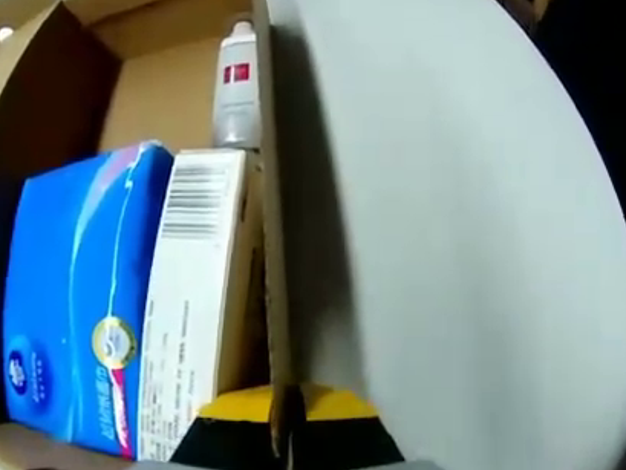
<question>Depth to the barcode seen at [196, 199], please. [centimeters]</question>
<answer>The barcode seen at [196, 199] sits about 10.5 centimeters away.</answer>
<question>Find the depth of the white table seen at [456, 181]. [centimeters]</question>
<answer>It's about 17.9 centimeters away.</answer>
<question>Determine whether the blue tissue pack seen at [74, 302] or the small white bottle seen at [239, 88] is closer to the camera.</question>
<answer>The blue tissue pack sits closer.</answer>
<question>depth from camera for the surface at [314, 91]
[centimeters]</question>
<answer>Approximately 20.1 centimeters.</answer>
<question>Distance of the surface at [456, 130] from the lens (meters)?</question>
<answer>It's about 0.190 meters away.</answer>
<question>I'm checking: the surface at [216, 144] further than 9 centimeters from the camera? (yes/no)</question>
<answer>Yes.</answer>
